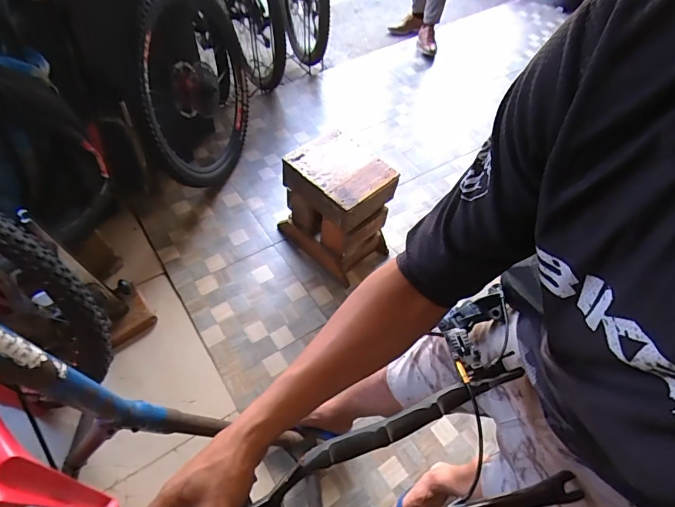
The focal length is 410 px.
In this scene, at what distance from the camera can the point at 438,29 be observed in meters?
2.559

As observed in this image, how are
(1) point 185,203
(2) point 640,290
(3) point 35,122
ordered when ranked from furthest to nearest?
(1) point 185,203 → (3) point 35,122 → (2) point 640,290

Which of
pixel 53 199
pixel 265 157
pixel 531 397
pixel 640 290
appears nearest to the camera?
pixel 640 290

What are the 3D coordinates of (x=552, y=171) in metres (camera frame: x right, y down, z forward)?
(0.138, -0.052, 0.263)

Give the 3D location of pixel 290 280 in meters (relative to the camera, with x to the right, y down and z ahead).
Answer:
(-0.180, 0.104, 1.561)

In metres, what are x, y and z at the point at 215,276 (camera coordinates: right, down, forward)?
(-0.457, 0.087, 1.538)

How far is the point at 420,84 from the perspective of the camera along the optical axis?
94.78 inches

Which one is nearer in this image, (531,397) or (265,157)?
(531,397)

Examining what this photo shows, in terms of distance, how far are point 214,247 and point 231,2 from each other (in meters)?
1.513

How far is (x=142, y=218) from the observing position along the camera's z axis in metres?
1.717

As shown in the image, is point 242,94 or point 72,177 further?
point 242,94

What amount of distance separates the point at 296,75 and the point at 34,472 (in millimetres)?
2319

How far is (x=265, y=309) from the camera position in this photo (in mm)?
1467

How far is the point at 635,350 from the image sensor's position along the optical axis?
0.884ft

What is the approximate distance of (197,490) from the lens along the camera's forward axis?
1.211ft

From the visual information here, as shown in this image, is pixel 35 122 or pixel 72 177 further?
pixel 72 177

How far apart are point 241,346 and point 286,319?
179mm

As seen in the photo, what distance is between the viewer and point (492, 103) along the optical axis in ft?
8.166

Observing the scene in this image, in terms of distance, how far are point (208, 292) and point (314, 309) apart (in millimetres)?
393

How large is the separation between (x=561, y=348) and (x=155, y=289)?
139.3 cm

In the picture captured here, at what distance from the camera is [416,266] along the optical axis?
0.401m

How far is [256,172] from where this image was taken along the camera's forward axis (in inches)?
72.81

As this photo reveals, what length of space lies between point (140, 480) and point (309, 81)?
82.19 inches
